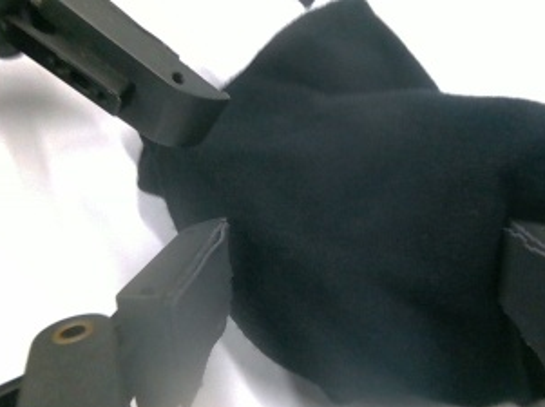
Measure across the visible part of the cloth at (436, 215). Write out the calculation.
Real size ≈ 7.7 cm
Endpoints: (349, 399), (493, 98)
Size in pixels = √((493 − 349)² + (399 − 98)²) = 334 px
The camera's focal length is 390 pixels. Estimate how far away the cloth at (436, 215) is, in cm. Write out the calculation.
Depth = focal length × real size / size in pixels = 390 × 7.7 / 334 = 9.0 cm
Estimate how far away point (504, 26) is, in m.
0.257
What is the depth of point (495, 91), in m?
0.210
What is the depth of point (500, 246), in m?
0.089
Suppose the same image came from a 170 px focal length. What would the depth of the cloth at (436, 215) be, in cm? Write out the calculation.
Depth = focal length × real size / size in pixels = 170 × 7.7 / 334 = 3.9 cm
